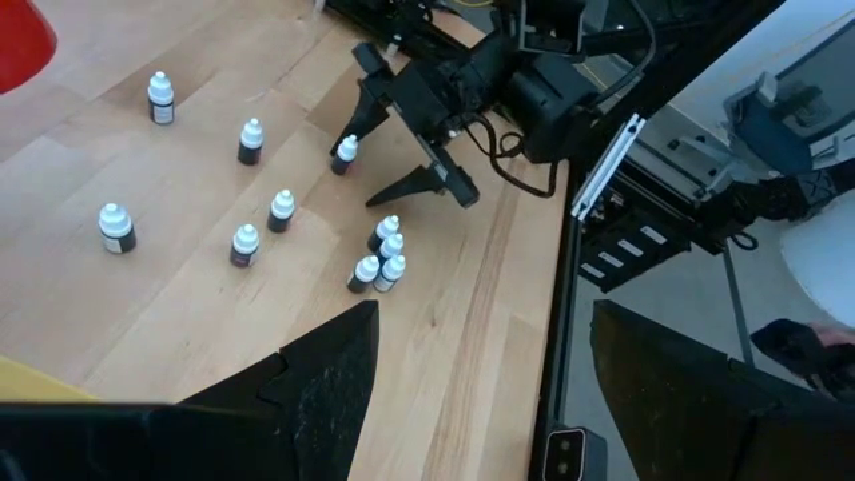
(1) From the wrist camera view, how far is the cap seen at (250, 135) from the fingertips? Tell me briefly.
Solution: The fingertips are 0.329 m from the cap seen at (250, 135).
